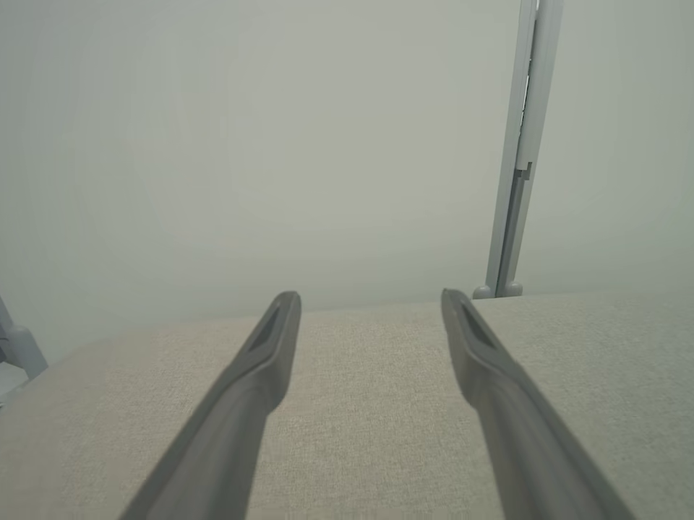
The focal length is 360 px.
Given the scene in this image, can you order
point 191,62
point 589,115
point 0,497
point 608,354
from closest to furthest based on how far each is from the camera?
point 0,497 < point 608,354 < point 191,62 < point 589,115

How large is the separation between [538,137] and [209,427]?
0.74 m

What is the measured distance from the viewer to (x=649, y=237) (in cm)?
72.7

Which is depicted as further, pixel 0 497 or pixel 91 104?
pixel 91 104

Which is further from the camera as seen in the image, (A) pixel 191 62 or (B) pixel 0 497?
(A) pixel 191 62

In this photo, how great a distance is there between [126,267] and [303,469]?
0.57m

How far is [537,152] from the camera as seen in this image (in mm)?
653

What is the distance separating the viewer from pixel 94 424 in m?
0.32

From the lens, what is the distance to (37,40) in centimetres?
51.7

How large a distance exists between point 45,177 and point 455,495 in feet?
2.38

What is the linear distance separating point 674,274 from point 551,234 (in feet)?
1.13

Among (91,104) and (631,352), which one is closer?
(631,352)

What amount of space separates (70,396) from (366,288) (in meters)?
0.49

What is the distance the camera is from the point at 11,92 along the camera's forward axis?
0.54 metres

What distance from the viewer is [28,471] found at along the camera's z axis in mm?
279

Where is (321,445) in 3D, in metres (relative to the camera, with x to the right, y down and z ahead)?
(-0.018, 0.137, 0.270)

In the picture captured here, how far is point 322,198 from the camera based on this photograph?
2.147 ft

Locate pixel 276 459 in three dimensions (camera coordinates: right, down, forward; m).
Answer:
(-0.050, 0.143, 0.263)

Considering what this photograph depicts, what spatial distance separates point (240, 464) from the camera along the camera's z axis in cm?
6.7

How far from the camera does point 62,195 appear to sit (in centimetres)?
61.3

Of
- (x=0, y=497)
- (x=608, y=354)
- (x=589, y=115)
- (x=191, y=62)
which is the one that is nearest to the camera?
(x=0, y=497)

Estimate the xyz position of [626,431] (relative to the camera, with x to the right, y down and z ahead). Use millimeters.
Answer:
(212, 131, 253)

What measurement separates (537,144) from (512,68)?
14.8 cm
